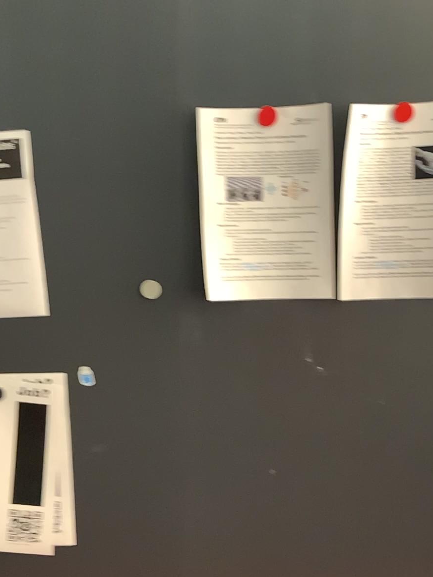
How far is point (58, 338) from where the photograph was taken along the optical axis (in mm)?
1317

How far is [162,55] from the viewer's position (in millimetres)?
1257

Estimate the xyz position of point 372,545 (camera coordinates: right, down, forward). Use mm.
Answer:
(258, 427, 1275)

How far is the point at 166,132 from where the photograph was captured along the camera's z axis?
1263mm

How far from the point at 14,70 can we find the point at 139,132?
8.8 inches

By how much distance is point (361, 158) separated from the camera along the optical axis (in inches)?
47.8

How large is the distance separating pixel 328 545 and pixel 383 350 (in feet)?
1.12

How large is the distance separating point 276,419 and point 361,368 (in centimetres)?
16

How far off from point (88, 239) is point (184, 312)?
0.20 metres

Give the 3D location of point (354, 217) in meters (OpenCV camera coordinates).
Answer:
(0.21, -0.11, 1.22)

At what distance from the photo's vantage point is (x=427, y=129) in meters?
1.20

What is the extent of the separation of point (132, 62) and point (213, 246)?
1.02 feet

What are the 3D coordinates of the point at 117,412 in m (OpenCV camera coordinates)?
(-0.16, 0.21, 1.31)

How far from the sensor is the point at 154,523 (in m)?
1.32

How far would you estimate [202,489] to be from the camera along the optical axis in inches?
51.3

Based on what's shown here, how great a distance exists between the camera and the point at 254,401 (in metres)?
1.28

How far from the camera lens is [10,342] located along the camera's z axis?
133 centimetres
